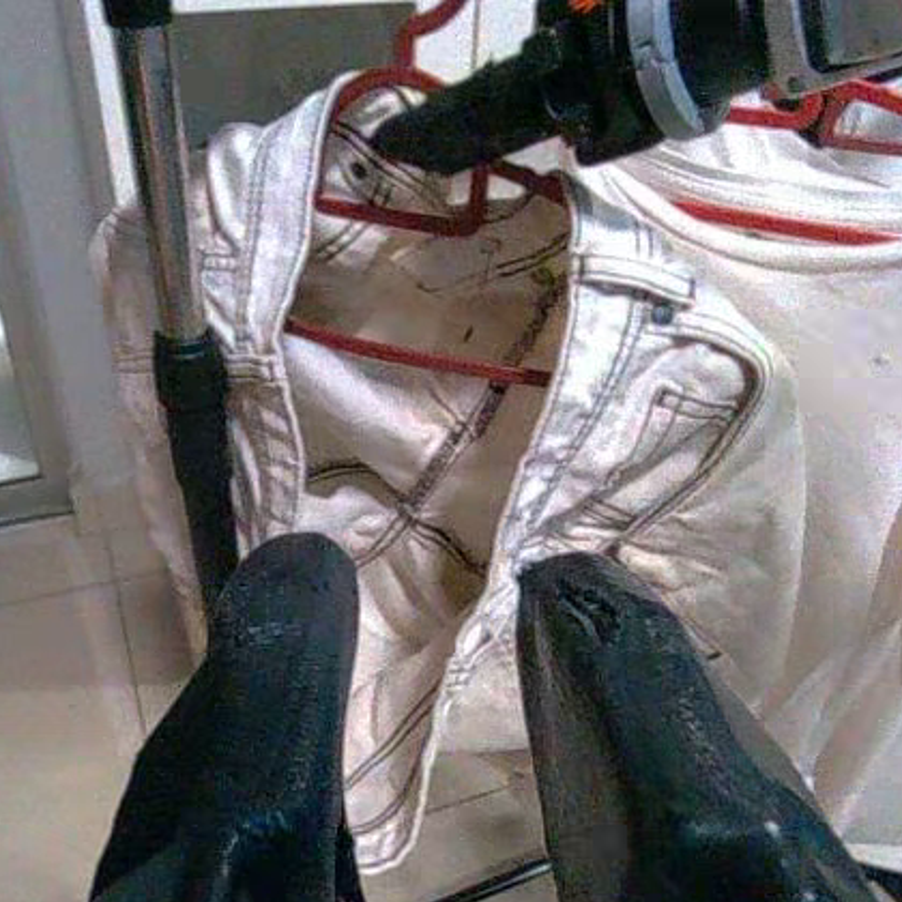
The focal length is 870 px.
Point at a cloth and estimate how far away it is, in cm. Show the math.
Location: (656, 456)
Edge pixels: (240, 522), (751, 332)
Size in the image = sqrt((751 - 240)^2 + (522 - 332)^2) = 545 px
Physical size ≈ 23.8 cm
Depth = focal length * physical size / size in the image = 870 * 23.8 / 545 = 38.0 cm
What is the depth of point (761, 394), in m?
0.345
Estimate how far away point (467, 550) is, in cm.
43.3
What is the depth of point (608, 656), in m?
0.074
